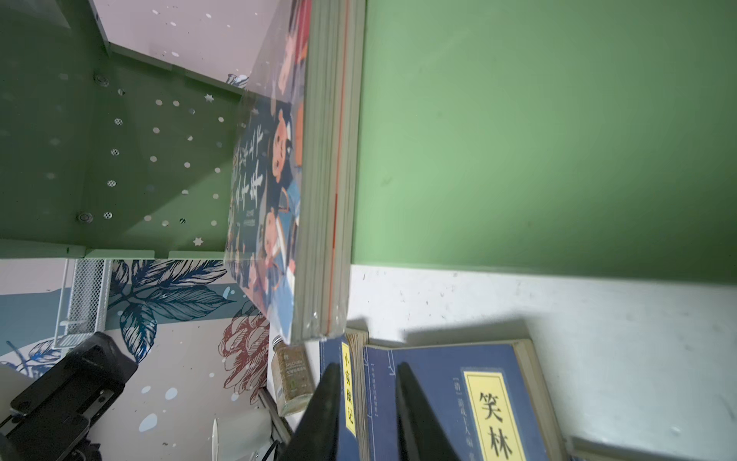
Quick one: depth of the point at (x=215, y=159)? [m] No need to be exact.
0.31

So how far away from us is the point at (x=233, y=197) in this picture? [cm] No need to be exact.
28

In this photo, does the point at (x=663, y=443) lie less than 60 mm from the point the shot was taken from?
no

